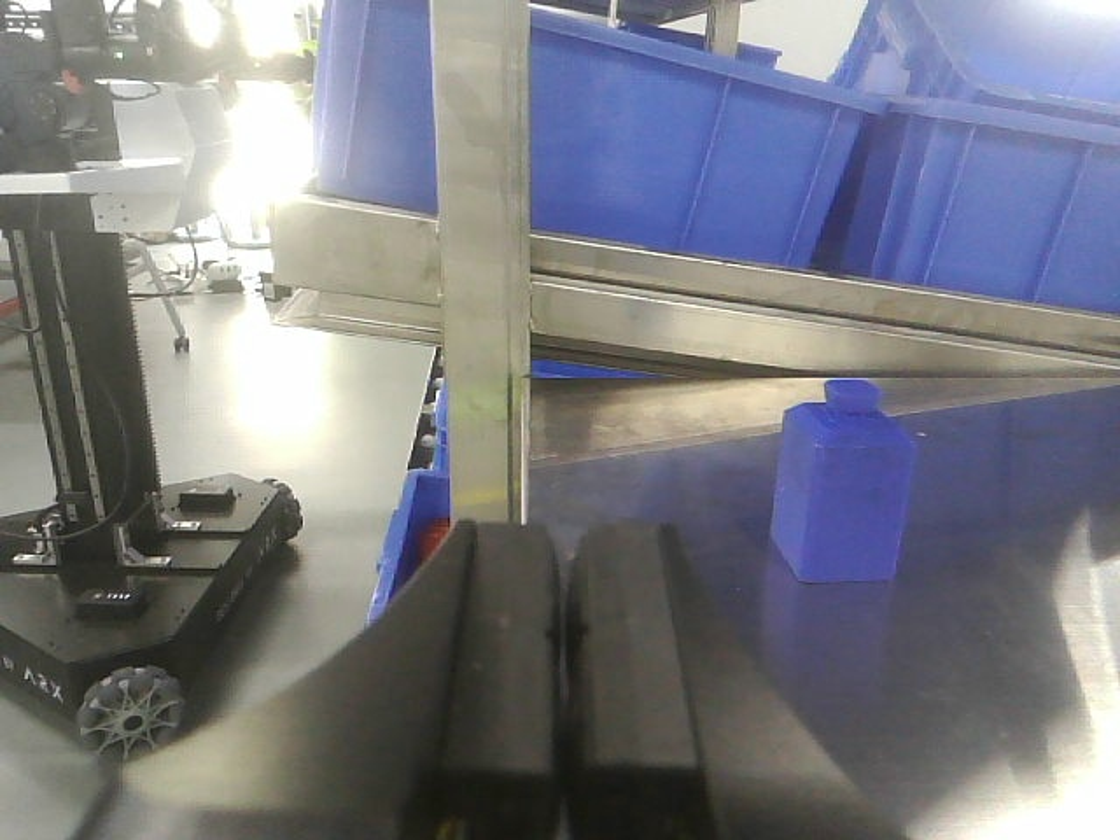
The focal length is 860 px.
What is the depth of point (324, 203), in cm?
65.0
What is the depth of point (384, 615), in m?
0.091
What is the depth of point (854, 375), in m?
0.686
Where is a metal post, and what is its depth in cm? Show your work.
Position in the image: (480, 35)
Edge pixels: (441, 260), (527, 260)
Size in pixels = 527 - 441 = 86 px
Real size ~ 6.1 cm
Distance from the camera = focal length * real size / size in pixels = 860 * 6.1 / 86 = 61.0 cm
